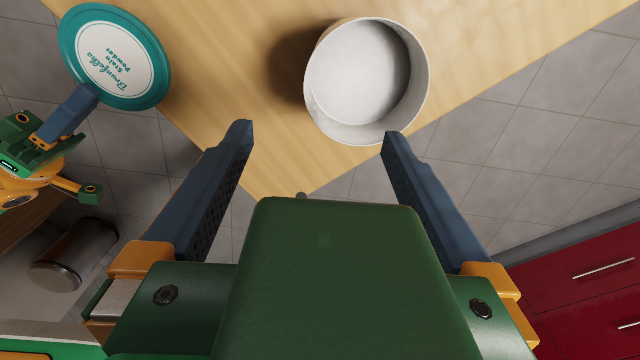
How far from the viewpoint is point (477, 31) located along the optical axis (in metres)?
0.31

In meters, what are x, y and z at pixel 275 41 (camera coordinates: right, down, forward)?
(-0.052, -0.162, 0.315)

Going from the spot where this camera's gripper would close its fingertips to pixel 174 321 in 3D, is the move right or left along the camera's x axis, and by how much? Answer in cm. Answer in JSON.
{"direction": "left", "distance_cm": 2.7}

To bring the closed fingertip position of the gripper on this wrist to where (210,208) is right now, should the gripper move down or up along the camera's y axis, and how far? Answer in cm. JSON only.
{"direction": "down", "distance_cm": 3.6}

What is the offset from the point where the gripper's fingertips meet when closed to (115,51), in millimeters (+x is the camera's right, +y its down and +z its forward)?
(-218, -111, 122)

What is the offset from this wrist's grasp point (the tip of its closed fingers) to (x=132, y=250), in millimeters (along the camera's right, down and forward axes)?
(-50, 45, -94)

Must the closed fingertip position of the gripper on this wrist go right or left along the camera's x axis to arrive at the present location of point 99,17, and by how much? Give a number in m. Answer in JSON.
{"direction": "left", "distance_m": 0.221}

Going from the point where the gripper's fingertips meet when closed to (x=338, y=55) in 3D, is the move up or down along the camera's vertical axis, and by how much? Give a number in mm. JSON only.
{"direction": "up", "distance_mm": 89}

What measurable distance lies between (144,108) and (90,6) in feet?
0.34

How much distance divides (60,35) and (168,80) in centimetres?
10.6

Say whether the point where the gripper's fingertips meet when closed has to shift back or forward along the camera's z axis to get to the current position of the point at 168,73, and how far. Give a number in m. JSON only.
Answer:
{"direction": "forward", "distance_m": 0.136}

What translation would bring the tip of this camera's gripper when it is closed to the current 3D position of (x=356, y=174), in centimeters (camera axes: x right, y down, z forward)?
(20.3, -0.4, 133.2)

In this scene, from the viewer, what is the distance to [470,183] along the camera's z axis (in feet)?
5.03

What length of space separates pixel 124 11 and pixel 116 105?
0.10 meters

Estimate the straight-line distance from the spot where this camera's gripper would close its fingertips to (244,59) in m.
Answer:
0.22

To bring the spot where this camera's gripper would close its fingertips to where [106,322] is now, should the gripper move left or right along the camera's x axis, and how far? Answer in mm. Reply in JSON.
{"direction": "left", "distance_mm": 47}

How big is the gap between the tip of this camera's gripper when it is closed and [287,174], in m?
0.26

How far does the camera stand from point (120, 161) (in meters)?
1.45

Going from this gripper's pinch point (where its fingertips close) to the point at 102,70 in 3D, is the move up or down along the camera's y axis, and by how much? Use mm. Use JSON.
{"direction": "up", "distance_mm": 95}

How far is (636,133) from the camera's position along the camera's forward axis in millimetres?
1365
